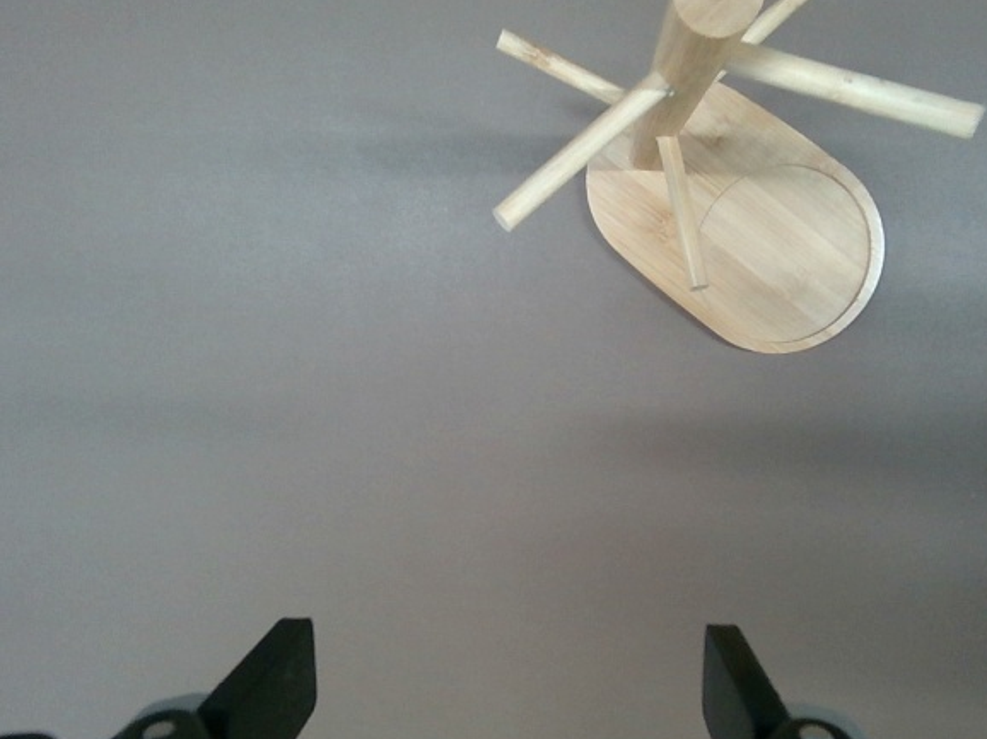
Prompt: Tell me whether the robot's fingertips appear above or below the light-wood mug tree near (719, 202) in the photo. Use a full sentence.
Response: The robot's fingertips appear below the light-wood mug tree near (719, 202) in the photo.

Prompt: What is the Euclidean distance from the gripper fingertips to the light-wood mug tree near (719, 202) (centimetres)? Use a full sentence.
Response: The light-wood mug tree near (719, 202) sits 37 centimetres from the gripper's fingertips.

